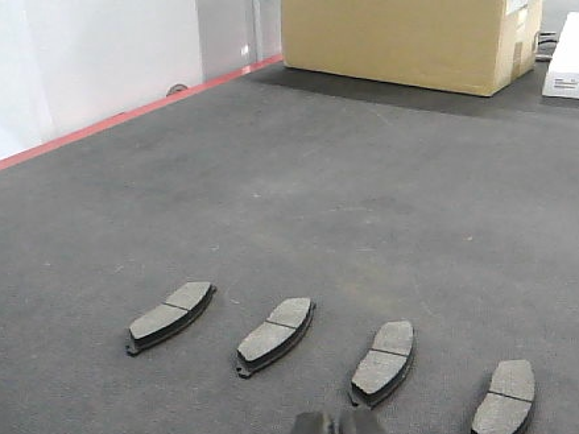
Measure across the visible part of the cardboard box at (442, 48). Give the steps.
True size ≈ 50.0 cm
Opposite edges: (284, 48), (536, 48)
Size in the image = 536 - 284 = 252 px
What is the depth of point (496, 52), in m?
1.130
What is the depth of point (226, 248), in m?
0.712
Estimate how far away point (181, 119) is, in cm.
109.4
